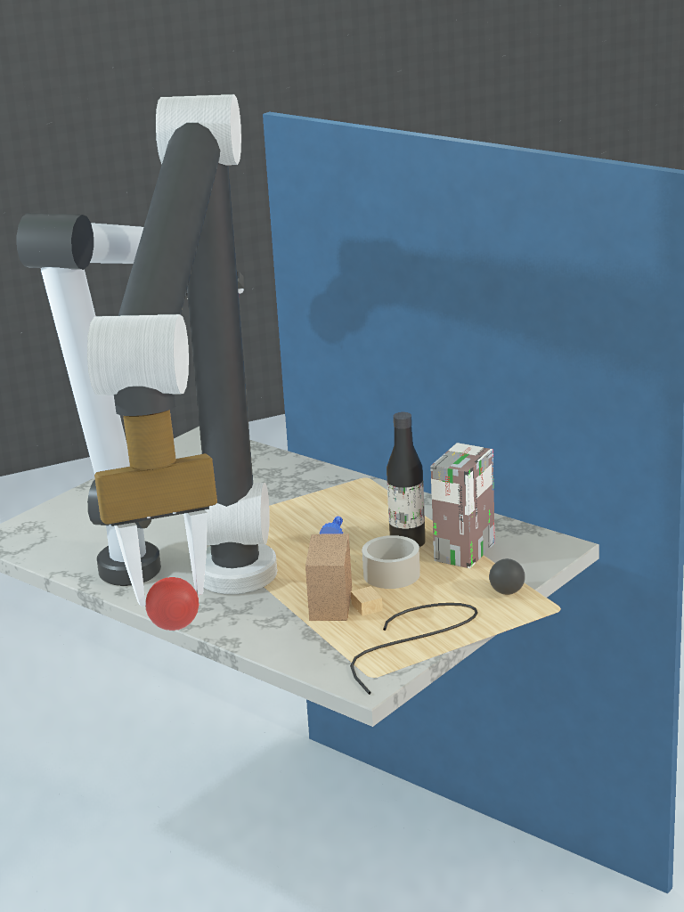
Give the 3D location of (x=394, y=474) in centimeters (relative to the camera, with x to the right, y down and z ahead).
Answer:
(8.5, 3.0, 274.7)

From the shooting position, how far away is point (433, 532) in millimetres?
2734

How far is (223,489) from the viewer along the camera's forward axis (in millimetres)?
2642

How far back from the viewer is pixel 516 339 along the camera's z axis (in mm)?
3069

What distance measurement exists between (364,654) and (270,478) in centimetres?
65.4

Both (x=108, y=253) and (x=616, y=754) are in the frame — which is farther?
(x=616, y=754)

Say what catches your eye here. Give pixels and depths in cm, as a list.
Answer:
- box [462,505]: 268.4 cm

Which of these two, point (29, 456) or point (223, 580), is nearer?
point (223, 580)

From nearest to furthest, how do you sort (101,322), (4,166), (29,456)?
(101,322) < (4,166) < (29,456)

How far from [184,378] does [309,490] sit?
913 millimetres

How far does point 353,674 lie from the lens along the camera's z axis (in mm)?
2449

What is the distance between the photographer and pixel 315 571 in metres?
2.56

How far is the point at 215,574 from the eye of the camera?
8.804 ft

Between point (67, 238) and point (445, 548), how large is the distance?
0.81 m

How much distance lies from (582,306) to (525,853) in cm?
119.8

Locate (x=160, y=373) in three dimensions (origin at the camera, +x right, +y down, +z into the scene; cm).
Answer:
(-22.5, -10.2, 208.0)

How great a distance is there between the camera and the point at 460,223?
3.06 m

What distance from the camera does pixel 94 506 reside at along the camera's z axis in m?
2.70
